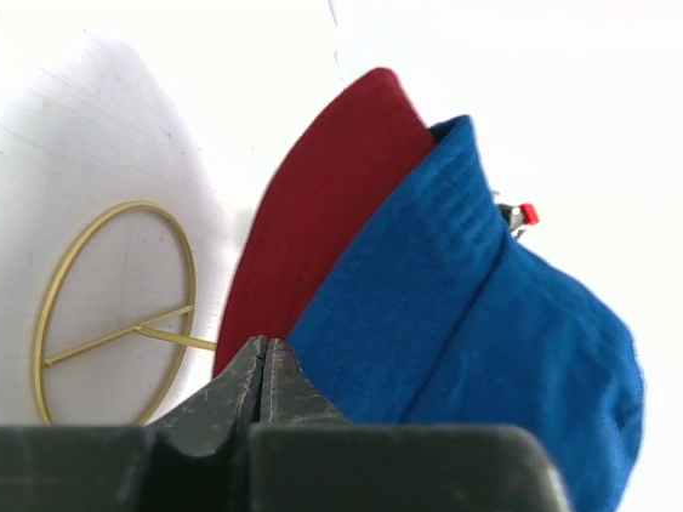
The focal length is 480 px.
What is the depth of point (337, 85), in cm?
61.9
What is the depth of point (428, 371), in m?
0.177
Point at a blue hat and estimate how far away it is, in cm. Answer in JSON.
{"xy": [453, 326], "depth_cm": 18.0}
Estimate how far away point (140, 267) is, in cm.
27.7
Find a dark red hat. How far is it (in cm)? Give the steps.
Position in the image: (369, 138)
Edge pixels: (220, 331), (405, 94)
Apparent span = √((405 - 220)² + (331 - 94)²) = 301 px
Real span ≈ 11.9 cm
Distance = focal length · real span / apparent span = 480 · 11.9 / 301 = 19.0 cm
